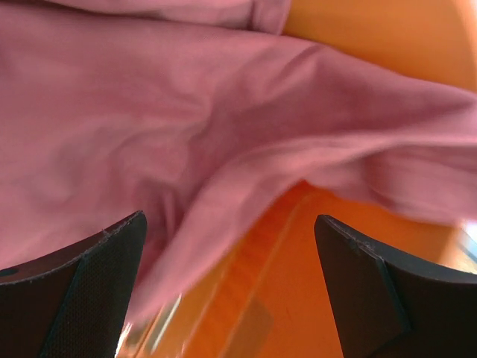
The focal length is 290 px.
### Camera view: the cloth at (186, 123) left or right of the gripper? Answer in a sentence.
To line up with the cloth at (186, 123), the gripper must shift left.

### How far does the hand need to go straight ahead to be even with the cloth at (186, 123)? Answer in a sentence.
The axial distance from the jaws to the cloth at (186, 123) is 0.053 metres.

